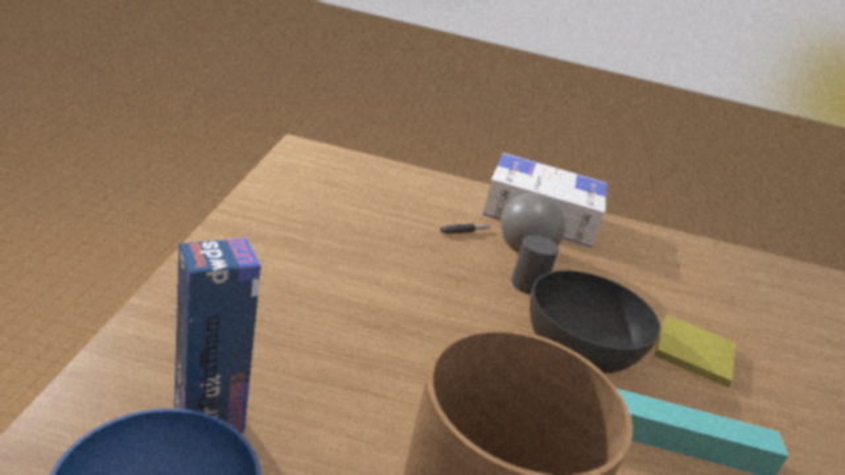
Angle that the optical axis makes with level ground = 29 degrees
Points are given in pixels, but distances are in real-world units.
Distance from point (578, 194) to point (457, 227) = 0.13 meters
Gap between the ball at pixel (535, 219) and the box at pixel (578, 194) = 0.02 meters
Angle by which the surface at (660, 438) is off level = 90 degrees
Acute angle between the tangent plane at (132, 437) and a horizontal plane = 63 degrees
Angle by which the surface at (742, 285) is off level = 0 degrees
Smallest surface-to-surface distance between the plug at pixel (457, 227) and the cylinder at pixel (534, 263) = 0.07 meters
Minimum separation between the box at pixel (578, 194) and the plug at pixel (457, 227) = 0.03 meters
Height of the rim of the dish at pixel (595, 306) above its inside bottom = 0.03 meters
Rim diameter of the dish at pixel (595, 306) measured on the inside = 0.09 meters
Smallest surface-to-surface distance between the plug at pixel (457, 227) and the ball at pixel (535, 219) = 0.02 meters
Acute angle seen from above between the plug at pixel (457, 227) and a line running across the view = 26 degrees
